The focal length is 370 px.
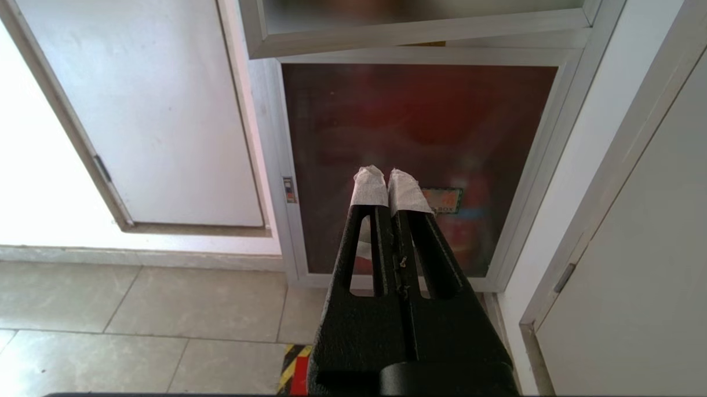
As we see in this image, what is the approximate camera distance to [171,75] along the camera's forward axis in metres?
0.981

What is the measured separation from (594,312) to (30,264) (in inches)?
74.73

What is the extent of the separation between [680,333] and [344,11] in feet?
2.121

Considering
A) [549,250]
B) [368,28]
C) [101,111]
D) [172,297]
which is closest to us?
[368,28]

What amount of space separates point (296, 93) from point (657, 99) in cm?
60.5

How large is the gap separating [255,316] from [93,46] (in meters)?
0.932

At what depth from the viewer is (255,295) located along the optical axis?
54.24 inches

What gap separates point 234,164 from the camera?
3.819 ft

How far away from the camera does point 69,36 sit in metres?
0.931

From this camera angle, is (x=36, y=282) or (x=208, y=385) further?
(x=36, y=282)

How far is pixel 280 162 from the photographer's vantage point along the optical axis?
879 mm

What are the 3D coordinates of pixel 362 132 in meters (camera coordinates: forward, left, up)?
(0.817, -0.019, 0.143)

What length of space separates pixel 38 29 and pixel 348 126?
82.3 cm

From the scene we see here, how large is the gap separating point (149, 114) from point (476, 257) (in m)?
1.018

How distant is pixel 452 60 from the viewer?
689mm

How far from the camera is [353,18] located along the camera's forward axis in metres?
0.557

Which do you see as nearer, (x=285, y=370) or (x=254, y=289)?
(x=285, y=370)

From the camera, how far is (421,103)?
29.92 inches

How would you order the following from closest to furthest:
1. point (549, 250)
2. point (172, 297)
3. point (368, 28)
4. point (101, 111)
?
1. point (368, 28)
2. point (549, 250)
3. point (101, 111)
4. point (172, 297)

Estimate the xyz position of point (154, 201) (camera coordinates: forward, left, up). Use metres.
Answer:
(1.294, 0.687, -0.010)

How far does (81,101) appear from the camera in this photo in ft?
3.446

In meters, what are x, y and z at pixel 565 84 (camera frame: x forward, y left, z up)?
(0.698, -0.398, 0.215)

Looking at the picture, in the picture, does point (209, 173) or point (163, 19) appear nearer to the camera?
point (163, 19)
